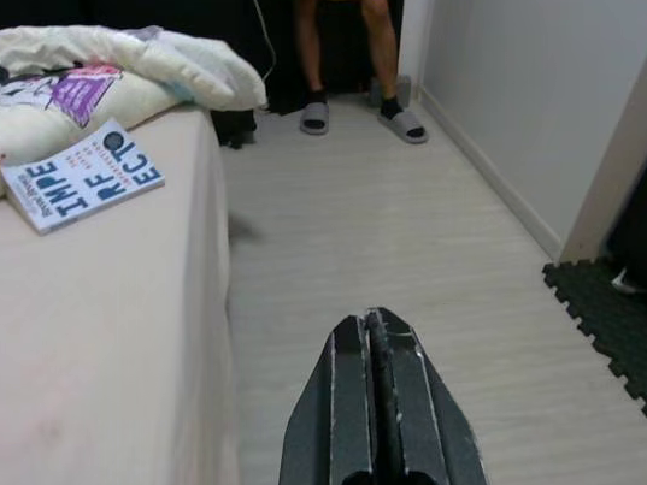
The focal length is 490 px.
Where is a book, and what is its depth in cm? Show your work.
Location: (103, 171)
Edge pixels: (14, 204), (140, 150)
Size in the image = √((140 − 14)² + (204 − 150)²) = 137 px
True size ≈ 20.0 cm
Distance from the camera = focal length × true size / size in the image = 490 × 20.0 / 137 = 71.5 cm
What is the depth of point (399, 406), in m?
0.077
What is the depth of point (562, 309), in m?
1.235
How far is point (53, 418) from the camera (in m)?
0.473
